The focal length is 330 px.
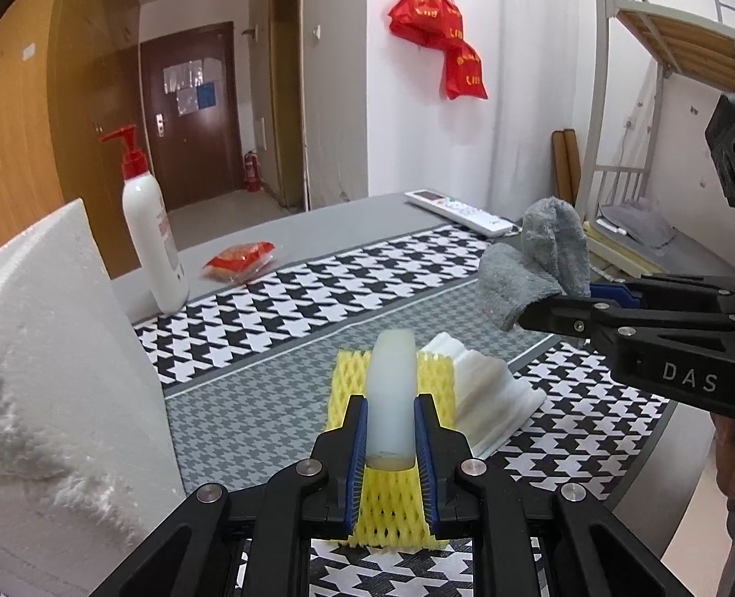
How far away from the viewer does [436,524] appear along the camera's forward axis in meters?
0.062

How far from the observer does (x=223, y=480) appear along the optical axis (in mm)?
165

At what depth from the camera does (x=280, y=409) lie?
212 millimetres

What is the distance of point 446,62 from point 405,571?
1609 mm

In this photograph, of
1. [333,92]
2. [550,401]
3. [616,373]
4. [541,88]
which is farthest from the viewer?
[541,88]

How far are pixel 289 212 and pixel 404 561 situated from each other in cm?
273.8

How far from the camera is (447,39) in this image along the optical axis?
3.334 feet

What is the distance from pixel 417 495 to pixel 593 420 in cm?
14.2

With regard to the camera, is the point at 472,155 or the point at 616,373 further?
the point at 472,155

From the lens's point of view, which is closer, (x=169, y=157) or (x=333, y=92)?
(x=333, y=92)

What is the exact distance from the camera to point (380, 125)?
1.231 metres

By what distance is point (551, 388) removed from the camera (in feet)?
0.689

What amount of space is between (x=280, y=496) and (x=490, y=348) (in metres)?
0.219

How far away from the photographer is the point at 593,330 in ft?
0.372

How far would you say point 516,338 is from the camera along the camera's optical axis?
25.6cm

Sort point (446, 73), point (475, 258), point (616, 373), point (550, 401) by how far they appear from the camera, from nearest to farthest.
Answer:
point (616, 373)
point (550, 401)
point (475, 258)
point (446, 73)

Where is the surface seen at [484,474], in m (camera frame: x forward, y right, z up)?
(0.070, 0.029, -0.044)

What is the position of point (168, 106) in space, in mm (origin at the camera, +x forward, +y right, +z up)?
(2555, -2121, 2044)

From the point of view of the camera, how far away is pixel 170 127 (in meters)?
2.696

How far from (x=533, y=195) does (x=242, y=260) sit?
2.106 meters

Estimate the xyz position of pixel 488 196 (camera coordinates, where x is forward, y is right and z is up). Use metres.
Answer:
(1.731, 0.683, 0.593)

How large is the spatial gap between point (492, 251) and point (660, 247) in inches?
59.22

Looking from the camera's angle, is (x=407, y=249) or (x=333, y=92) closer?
(x=407, y=249)
